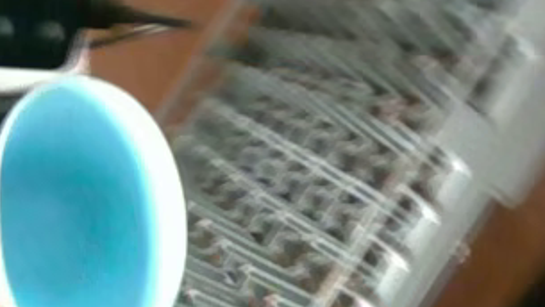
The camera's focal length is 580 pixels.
Operator: What depth would a depth sensor at the camera report for the surface at [201, 300]?
Robot: It's 0.566 m away.
Operator: Can you tell if the surface at [313, 22] is closer to the camera than the surface at [472, 206]? (yes/no)
Robot: No.
Operator: how far apart the surface at [506, 161] and the surface at [9, 95]
Robot: I'd say 0.326 m.
Operator: Camera distance of the surface at [506, 161]?
Robot: It's about 0.414 m away.
Operator: The surface at [444, 115] is how far from the camera?
Robot: Somewhere near 0.384 m.
Operator: Tell me whether the surface at [422, 229] is closer to the camera than the surface at [9, 95]. (yes/no)
Robot: No.
